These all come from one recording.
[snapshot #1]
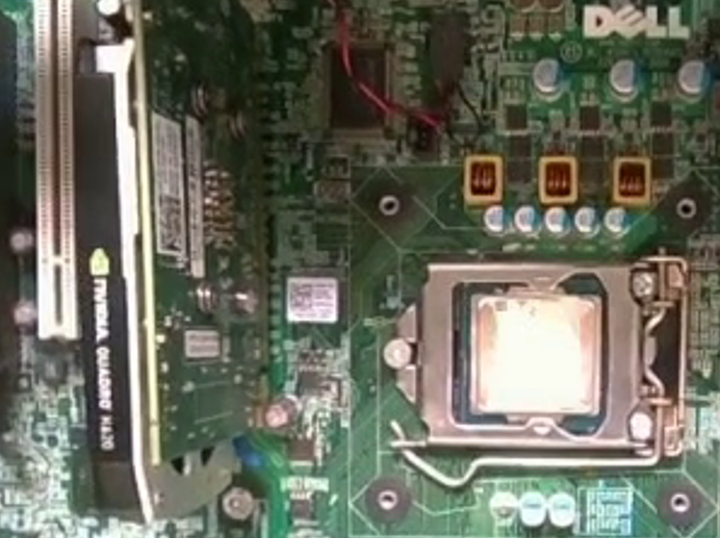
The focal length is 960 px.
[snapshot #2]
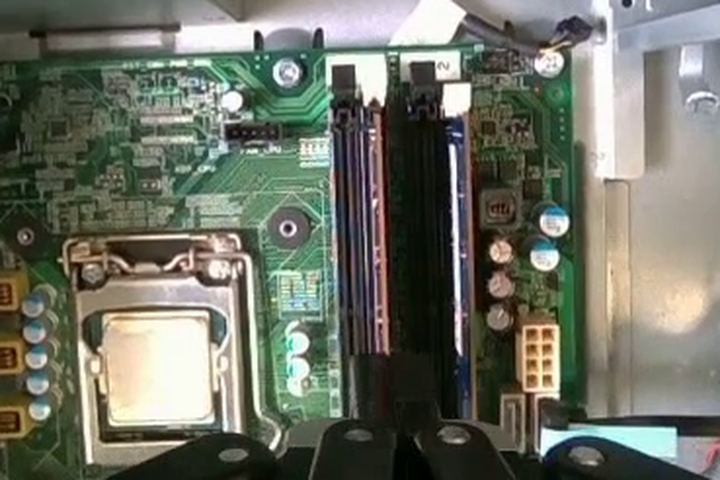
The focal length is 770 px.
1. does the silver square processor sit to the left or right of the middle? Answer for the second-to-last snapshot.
Right.
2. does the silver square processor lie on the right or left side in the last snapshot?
Left.
